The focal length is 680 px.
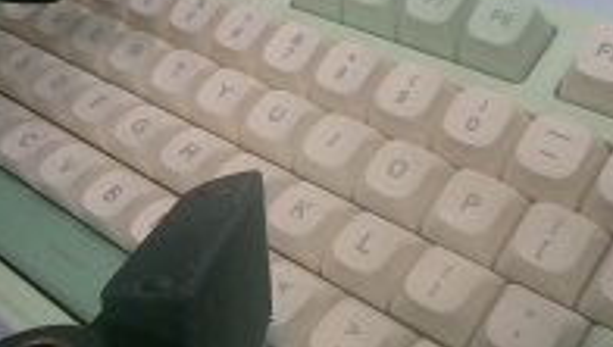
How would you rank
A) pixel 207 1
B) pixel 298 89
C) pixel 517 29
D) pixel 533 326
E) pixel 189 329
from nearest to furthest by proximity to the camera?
pixel 189 329 < pixel 533 326 < pixel 517 29 < pixel 298 89 < pixel 207 1

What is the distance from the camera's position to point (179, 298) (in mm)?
71

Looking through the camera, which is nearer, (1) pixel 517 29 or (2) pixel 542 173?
(2) pixel 542 173

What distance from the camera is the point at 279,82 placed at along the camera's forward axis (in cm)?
18.3

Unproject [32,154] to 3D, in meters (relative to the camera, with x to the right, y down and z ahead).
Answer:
(-0.071, -0.004, 0.193)

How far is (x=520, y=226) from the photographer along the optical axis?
0.133 metres

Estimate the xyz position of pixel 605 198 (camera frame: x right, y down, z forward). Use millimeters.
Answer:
(59, 5, 129)

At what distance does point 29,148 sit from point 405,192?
10.7cm

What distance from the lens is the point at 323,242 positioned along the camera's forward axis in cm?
14.8

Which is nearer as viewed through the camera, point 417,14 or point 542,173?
point 542,173

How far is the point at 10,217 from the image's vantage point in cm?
18.5

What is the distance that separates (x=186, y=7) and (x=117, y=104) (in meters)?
0.035

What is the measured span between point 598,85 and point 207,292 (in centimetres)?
10.6

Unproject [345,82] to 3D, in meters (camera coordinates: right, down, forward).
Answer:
(0.010, -0.022, 0.169)

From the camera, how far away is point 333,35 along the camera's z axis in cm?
18.9

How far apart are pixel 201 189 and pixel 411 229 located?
0.062 m

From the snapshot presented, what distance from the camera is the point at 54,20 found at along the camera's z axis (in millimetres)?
228

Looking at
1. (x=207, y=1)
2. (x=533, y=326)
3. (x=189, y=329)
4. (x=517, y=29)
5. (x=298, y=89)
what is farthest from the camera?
(x=207, y=1)

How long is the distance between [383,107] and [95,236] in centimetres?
7.6

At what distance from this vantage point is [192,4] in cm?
20.6

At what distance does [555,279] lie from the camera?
0.413ft

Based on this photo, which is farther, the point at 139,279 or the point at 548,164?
the point at 548,164

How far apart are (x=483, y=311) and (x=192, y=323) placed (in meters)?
0.072
